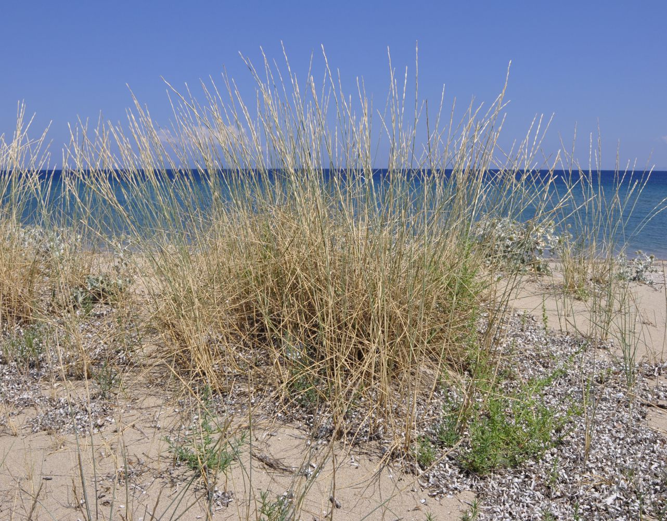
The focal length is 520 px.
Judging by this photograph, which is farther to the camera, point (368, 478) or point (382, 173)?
point (382, 173)

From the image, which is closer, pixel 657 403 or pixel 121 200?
pixel 657 403

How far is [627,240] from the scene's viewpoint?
157 inches

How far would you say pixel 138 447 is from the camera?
87.0 inches

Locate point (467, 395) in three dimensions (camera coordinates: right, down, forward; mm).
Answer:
(600, 604, 2312)

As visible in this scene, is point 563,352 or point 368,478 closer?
point 368,478

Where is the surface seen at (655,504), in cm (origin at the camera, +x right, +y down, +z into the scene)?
(119, 90, 190)

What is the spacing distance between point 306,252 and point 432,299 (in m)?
0.70

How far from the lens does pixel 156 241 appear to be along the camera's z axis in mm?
2873

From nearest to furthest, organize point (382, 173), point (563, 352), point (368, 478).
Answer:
point (368, 478) → point (382, 173) → point (563, 352)

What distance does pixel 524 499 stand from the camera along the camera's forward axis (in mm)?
1940

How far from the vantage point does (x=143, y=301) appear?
3273mm

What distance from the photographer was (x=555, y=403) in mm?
2578

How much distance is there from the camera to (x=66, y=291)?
12.2 feet

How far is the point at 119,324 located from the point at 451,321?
6.54 ft

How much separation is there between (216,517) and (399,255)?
1355 millimetres

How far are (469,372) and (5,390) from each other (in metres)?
2.48

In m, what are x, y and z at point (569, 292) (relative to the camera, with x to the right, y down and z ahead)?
(2.03, 0.27, 4.44)

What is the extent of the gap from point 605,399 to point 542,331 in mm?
935

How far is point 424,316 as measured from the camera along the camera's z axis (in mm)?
2562

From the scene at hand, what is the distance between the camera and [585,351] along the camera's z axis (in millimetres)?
3205

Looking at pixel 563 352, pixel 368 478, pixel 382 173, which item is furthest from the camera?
pixel 563 352

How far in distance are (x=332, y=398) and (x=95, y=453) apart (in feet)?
3.39
